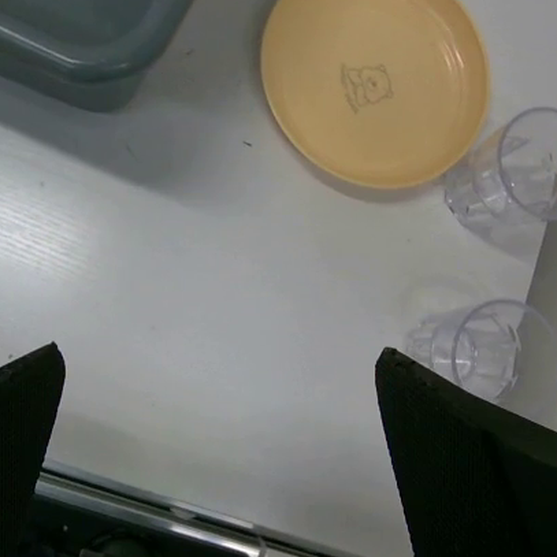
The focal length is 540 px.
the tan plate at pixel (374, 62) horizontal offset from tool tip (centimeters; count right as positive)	+11.8
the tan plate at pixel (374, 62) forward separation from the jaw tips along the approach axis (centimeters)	35.7
